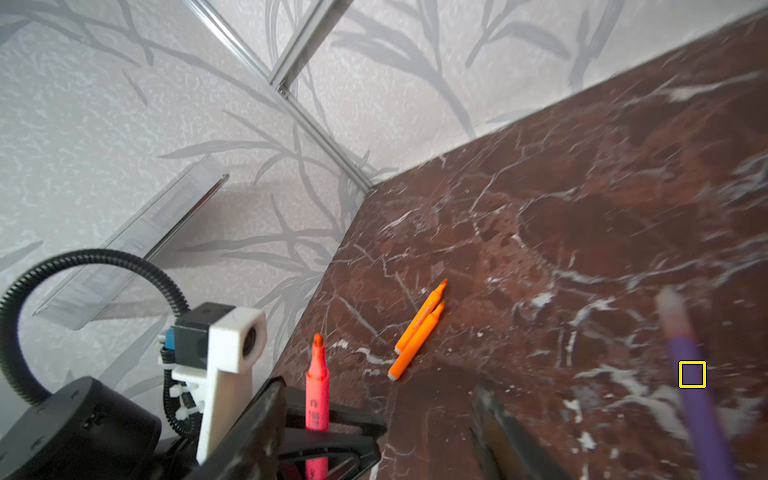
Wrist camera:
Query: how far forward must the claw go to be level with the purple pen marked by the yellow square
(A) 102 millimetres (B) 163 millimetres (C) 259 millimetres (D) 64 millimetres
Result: (D)
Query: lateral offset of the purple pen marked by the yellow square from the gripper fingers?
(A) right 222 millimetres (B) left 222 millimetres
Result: (A)
